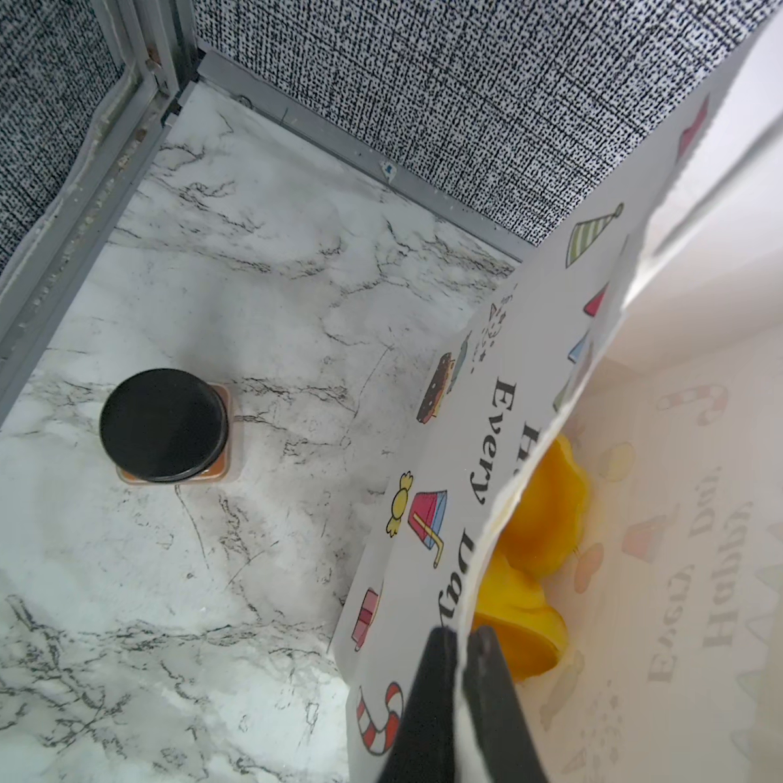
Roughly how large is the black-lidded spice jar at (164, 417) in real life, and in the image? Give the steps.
True size ≈ 4.3 cm
Endpoints: (164, 368), (166, 483)
Size in the image = √((166 − 164)² + (483 − 368)²) = 115 px
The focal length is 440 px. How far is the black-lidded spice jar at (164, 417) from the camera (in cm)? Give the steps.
Distance = focal length × true size ÷ size in the image = 440 × 4.3 ÷ 115 = 16.5 cm
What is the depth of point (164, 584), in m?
0.249
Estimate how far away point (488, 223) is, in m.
0.384
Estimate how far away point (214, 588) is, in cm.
25.8
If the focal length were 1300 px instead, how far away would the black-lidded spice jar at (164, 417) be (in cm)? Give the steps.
Distance = focal length × true size ÷ size in the image = 1300 × 4.3 ÷ 115 = 48.6 cm
